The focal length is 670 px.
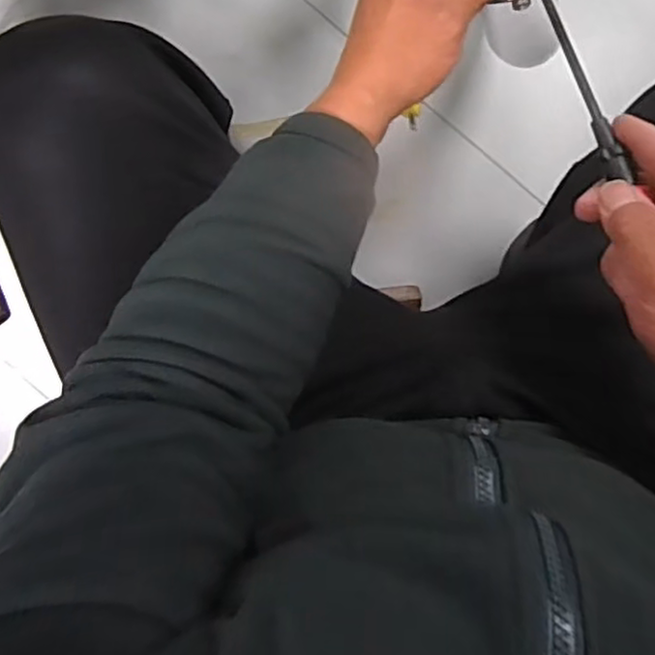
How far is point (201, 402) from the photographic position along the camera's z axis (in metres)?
0.330

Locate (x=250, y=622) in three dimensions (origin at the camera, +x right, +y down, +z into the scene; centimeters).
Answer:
(-2.7, 8.8, 23.4)

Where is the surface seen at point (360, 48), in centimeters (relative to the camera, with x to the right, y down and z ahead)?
(2.0, -17.5, 39.5)

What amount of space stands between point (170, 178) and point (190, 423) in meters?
0.151

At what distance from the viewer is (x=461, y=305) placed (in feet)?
1.675

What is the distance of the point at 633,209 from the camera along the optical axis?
0.360 meters

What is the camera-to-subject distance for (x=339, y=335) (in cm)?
41.6

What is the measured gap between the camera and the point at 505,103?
84.7cm

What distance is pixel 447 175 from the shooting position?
0.832 metres

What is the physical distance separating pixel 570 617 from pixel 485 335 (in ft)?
0.781

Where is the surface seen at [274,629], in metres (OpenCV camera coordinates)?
(-0.019, 0.089, 0.232)

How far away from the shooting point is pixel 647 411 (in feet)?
1.608

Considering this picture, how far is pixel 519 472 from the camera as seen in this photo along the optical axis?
0.379 metres

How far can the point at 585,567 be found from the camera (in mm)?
303

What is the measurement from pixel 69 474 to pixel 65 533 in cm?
2.7
